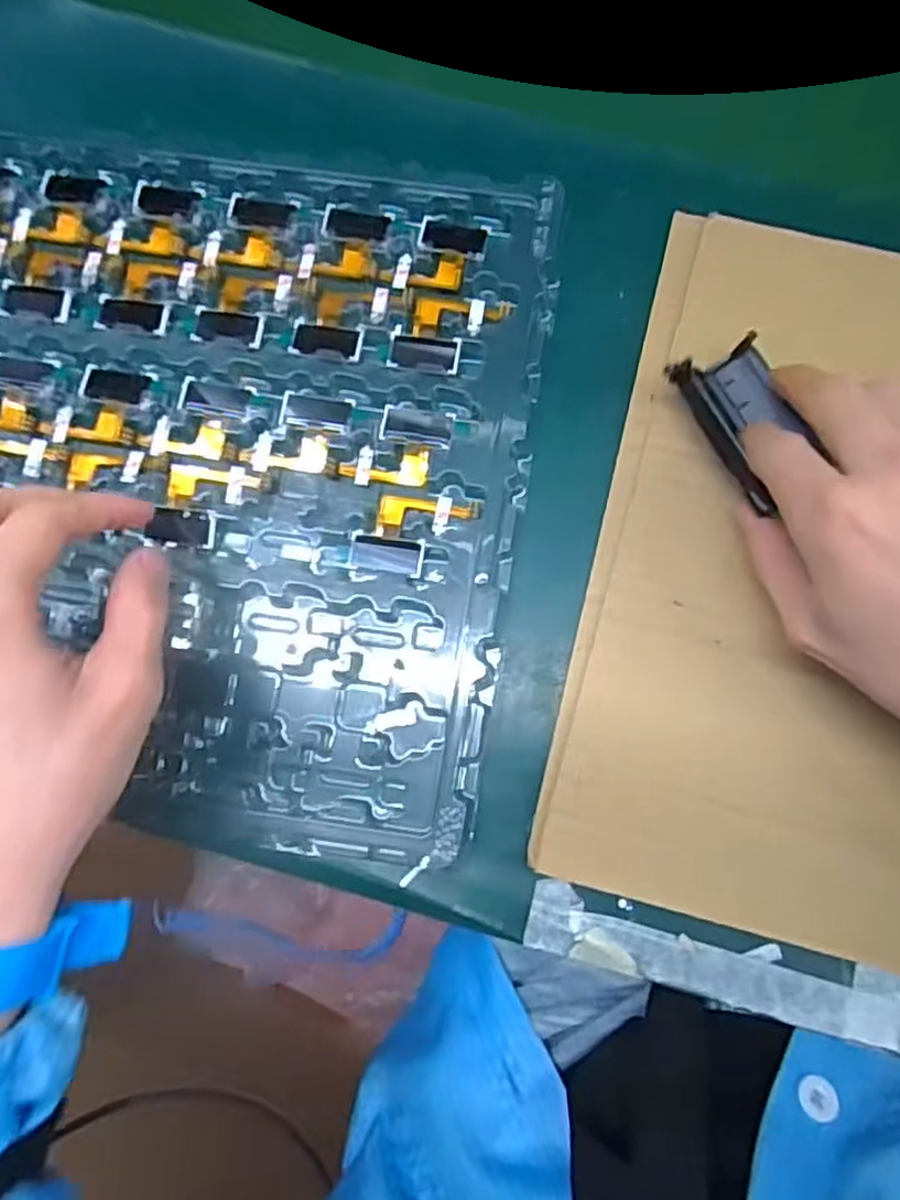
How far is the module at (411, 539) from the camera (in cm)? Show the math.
Opposite edges: (350, 563), (481, 502)
Real size ≈ 6.2 cm
Size in pixels = √((481 - 350)² + (563 - 502)²) = 145 px
Focal length ≈ 750 px
Distance = focal length · real size / size in pixels = 750 · 6.2 / 145 = 32.1 cm
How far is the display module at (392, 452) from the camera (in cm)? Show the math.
Opposite edges: (344, 435), (451, 435)
Real size ≈ 4.7 cm
Size in pixels = 451 - 344 = 107 px
Distance = focal length · real size / size in pixels = 750 · 4.7 / 107 = 32.9 cm
